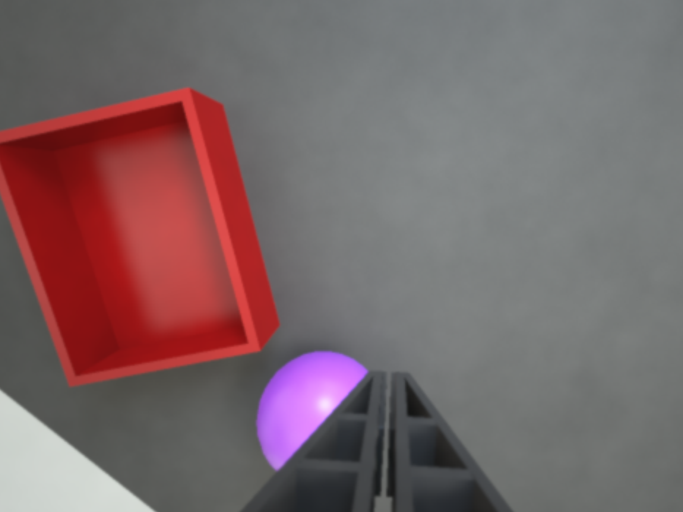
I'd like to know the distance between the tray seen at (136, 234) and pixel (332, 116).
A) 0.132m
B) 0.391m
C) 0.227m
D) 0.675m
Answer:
A)
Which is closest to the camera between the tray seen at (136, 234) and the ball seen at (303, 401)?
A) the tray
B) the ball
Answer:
B)
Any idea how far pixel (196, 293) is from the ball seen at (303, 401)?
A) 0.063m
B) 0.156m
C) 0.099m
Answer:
C)
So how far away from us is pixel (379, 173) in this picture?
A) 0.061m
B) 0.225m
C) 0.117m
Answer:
B)
